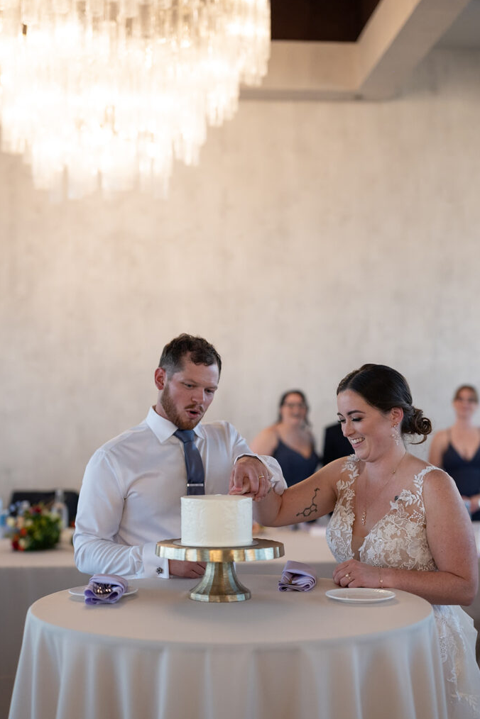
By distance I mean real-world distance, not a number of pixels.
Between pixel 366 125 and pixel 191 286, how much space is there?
87.0 inches

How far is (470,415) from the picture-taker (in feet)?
22.2

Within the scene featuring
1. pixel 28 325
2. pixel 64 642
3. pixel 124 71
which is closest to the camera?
pixel 64 642

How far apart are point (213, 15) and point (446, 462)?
4.08 meters

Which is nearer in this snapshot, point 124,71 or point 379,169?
point 124,71

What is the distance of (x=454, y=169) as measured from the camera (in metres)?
7.31

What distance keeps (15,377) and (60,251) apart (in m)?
1.18

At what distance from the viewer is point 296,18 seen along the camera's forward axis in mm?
6921

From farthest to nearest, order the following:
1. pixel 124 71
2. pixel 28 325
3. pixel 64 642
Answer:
pixel 28 325 → pixel 124 71 → pixel 64 642

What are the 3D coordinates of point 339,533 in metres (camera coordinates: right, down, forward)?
(0.35, 0.61, 2.74)

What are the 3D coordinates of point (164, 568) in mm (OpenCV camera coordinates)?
(-242, 669, 2491)

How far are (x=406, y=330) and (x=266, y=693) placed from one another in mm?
5722

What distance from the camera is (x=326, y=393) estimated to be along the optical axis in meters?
7.11

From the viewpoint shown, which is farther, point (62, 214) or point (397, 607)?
point (62, 214)

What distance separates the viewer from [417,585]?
240 centimetres

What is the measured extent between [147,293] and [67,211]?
1015 mm

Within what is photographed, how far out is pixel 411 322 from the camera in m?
7.20

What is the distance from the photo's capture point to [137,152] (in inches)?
200

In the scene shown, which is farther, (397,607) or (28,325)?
(28,325)

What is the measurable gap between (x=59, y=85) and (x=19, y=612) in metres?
2.91

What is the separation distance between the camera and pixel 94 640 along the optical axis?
1835mm

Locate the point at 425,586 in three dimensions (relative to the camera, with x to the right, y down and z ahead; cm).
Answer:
(57, 70, 240)

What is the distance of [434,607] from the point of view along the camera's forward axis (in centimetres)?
252
